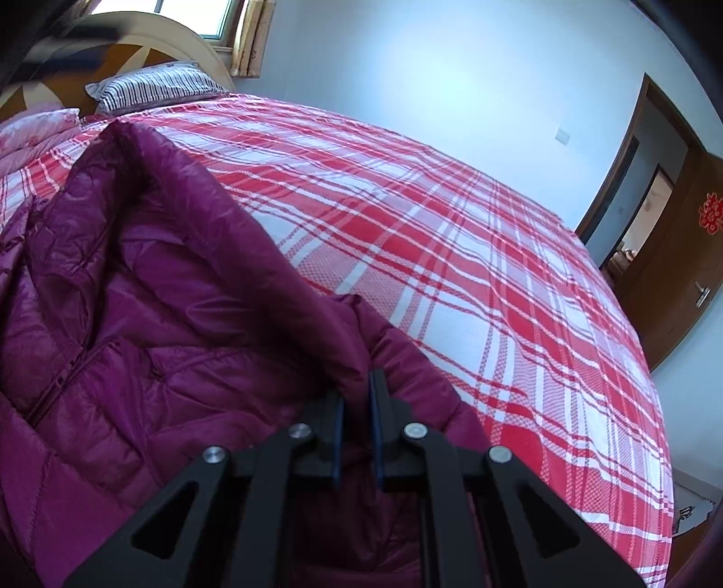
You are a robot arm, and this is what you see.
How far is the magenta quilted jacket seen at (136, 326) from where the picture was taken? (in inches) 4.5 inches.
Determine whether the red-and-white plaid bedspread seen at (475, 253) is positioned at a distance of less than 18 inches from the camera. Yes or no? Yes.
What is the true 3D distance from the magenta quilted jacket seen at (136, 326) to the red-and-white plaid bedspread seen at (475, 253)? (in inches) 11.7 inches.
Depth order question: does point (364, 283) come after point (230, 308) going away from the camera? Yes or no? Yes.
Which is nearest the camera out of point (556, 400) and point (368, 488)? Point (368, 488).
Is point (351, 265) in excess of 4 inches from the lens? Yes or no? Yes.
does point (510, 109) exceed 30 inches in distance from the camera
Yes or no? Yes.
